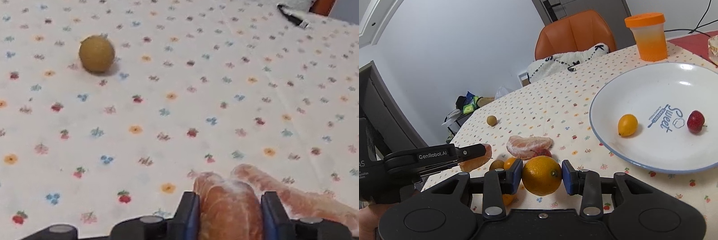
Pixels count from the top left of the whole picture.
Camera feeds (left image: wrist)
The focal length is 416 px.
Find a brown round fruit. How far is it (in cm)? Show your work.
Position in the image: (97, 53)
Edge pixels: (97, 35), (97, 75)
Size in pixels = 75 - 35 = 40 px
Physical size ≈ 2.9 cm
Depth = focal length * physical size / size in pixels = 416 * 2.9 / 40 = 30.2 cm
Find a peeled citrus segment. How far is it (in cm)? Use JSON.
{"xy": [229, 233], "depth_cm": 12.5}
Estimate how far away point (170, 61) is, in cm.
33.3
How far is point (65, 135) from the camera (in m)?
0.231
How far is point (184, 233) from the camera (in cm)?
10.5
